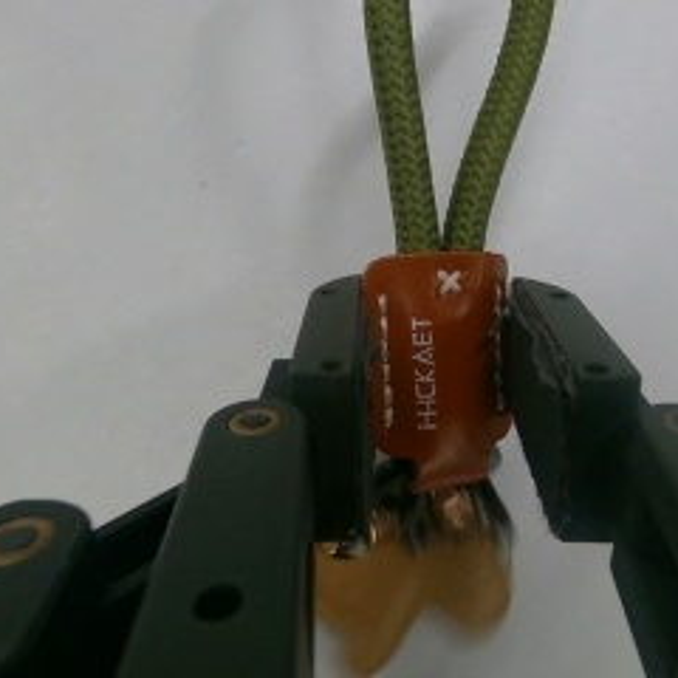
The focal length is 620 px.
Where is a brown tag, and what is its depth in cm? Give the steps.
Position in the image: (433, 292)
Endpoints: (434, 255), (438, 487)
Size in the image = √((438 - 434)² + (487 - 255)²) = 232 px
True size ≈ 3.7 cm
Depth = focal length · true size / size in the image = 620 · 3.7 / 232 = 9.9 cm
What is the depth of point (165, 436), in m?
0.129
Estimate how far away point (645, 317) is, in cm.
13.6
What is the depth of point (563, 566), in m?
0.137
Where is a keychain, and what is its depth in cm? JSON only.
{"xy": [433, 557], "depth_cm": 10.6}
